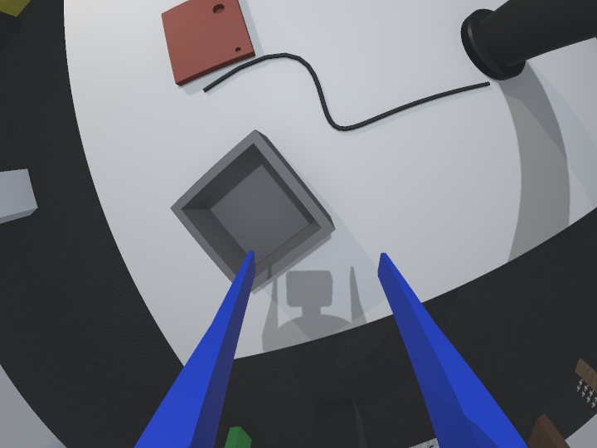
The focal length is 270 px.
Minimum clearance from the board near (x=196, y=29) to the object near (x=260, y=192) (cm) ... 8.7
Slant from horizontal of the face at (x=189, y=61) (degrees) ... 0
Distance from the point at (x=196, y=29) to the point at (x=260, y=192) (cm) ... 19.3
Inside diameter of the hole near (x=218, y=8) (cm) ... 1.3
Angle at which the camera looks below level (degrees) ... 77
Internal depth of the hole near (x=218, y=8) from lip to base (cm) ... 1.0
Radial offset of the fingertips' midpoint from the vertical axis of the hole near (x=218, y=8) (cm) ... 24.8
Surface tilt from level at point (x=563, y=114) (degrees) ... 0
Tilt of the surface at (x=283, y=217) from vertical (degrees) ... 90
